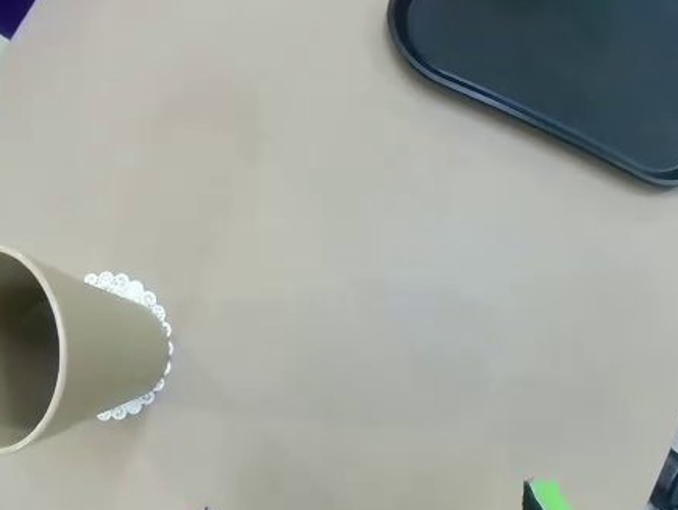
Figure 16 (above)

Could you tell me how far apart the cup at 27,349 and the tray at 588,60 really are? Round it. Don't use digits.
Forty-one centimetres
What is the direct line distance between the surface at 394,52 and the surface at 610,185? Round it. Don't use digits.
Seventeen centimetres
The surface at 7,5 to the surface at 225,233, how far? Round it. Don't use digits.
Forty-six centimetres
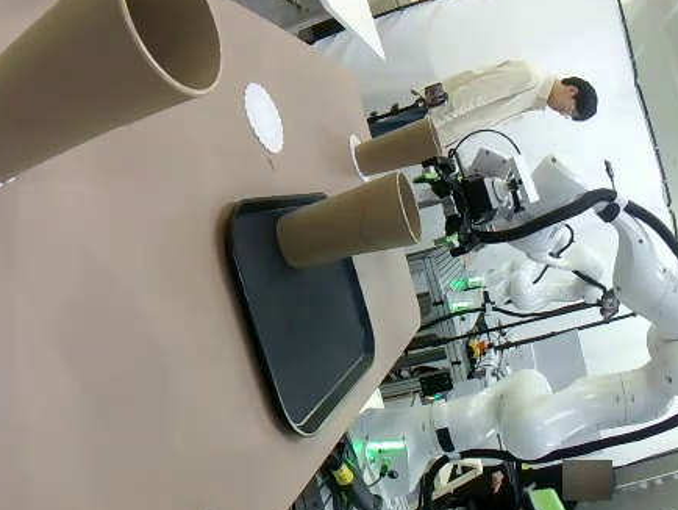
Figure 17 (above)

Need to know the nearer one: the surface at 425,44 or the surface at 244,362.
The surface at 244,362
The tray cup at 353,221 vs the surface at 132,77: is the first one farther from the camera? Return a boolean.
True
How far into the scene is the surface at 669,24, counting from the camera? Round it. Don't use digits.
Three hundred forty-five centimetres
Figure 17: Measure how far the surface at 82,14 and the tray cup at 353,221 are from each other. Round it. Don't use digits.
Forty-one centimetres
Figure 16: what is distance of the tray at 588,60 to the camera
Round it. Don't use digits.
Thirty-seven centimetres
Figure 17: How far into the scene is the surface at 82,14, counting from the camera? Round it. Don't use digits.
Twenty-two centimetres
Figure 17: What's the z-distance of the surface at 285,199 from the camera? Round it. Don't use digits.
Sixty-seven centimetres
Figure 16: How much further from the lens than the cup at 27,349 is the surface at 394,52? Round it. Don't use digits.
Nine centimetres
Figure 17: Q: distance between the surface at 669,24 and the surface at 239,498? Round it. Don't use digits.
Four hundred thirty-five centimetres
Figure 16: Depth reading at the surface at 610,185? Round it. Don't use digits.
Thirty-six centimetres
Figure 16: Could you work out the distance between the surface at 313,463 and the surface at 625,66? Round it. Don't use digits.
Thirty-six centimetres
